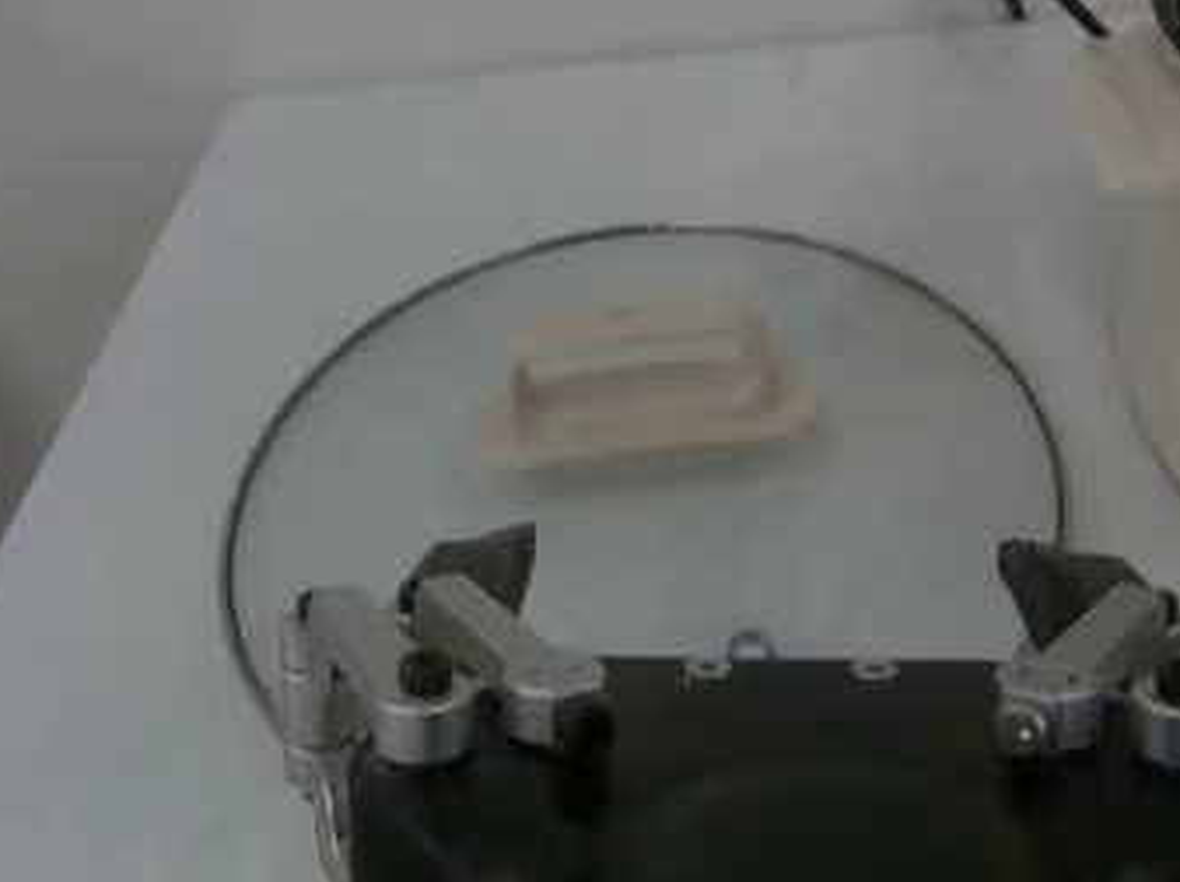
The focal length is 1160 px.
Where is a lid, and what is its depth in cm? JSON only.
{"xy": [698, 397], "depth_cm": 36.5}
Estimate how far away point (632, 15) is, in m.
0.62
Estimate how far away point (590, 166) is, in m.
0.54
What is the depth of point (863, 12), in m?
0.63
